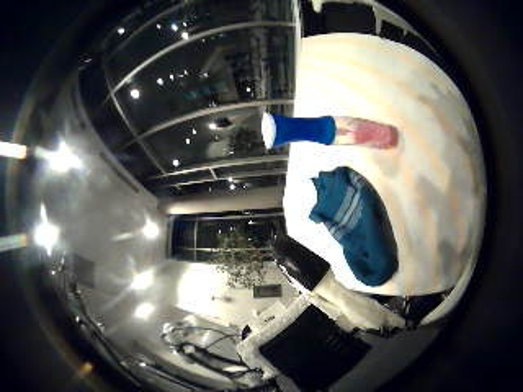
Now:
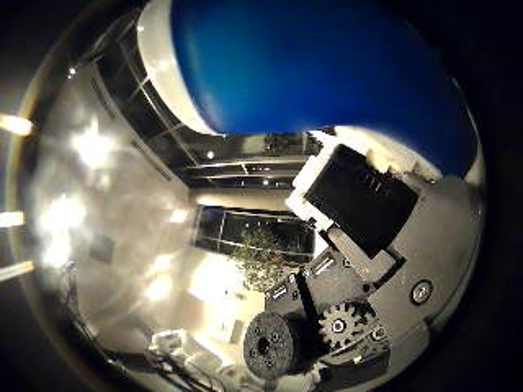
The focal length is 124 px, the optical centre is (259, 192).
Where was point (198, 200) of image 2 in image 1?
[168, 210]
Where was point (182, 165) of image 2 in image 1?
[150, 175]
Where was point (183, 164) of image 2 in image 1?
[151, 173]
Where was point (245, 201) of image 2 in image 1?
[216, 205]
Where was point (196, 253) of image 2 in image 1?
[175, 266]
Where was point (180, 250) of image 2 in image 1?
[158, 264]
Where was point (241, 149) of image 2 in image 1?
[206, 155]
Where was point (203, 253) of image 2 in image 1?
[181, 265]
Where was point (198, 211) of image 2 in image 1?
[169, 222]
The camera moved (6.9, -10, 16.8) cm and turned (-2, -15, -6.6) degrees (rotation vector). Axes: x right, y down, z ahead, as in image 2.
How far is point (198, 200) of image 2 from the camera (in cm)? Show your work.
Match in image 1: (168, 210)
Lens distortion: too large to triangulate
Estimated depth ~ 362.5 cm
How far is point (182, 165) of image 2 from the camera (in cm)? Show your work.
Match in image 1: (150, 175)
Lens distortion: too large to triangulate
Estimated depth ~ 322.9 cm
